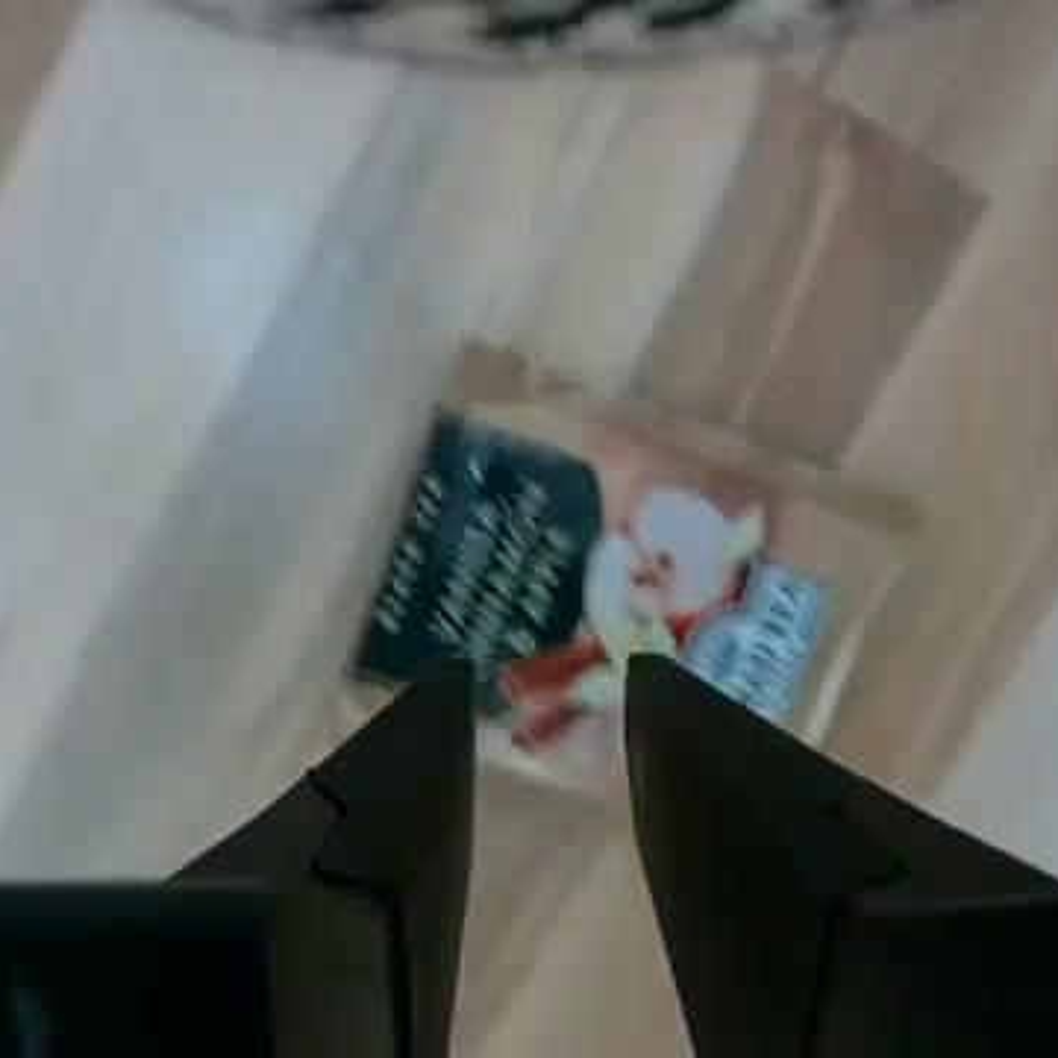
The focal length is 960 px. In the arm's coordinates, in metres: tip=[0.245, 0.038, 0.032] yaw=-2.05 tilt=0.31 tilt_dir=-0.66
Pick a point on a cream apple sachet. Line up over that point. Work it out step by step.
Cream apple sachet: pixel (612, 539)
Going straight down, the gripper lands at: (521, 649)
Error right in the picture ~ 0.014 m
Error up in the picture ~ 0.018 m
Picture right, in the arm's axes = (cos(yaw), sin(yaw)) = (cos(-2.05), sin(-2.05)) = (-0.461, -0.887)
Picture up, in the arm's axes = (-sin(yaw), cos(yaw)) = (0.887, -0.461)
Move = error right * picture right + error up * picture up = 0.014 * (-0.461, -0.887) + 0.018 * (0.887, -0.461) = (0.010, -0.021) m
New position = tip + move = (0.245, 0.038) + (0.010, -0.021) = (0.255, 0.017) m
Length of the move = sqrt(0.010**2 + (-0.021)**2) = 0.023 m
Already lined up (within 0.02 m)? 0.023 >= 0.02, so no
